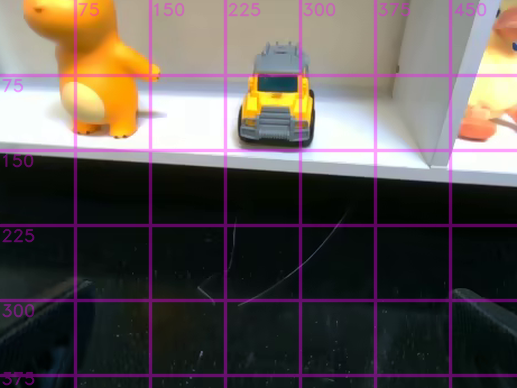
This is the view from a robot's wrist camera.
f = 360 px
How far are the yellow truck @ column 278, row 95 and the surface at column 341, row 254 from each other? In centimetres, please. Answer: 15.1
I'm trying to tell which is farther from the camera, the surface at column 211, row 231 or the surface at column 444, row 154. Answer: surface at column 211, row 231
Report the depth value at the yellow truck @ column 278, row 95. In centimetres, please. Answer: 28.9
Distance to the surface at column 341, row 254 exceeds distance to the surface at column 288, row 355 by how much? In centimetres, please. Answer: 8.3
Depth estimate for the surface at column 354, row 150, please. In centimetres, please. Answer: 30.9
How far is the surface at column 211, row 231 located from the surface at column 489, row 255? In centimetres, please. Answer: 25.7
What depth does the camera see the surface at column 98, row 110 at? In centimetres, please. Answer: 30.6
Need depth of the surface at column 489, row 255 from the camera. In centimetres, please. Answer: 33.0
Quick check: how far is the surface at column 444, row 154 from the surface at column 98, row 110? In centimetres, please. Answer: 28.4
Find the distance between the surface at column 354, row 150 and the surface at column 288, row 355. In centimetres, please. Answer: 17.0
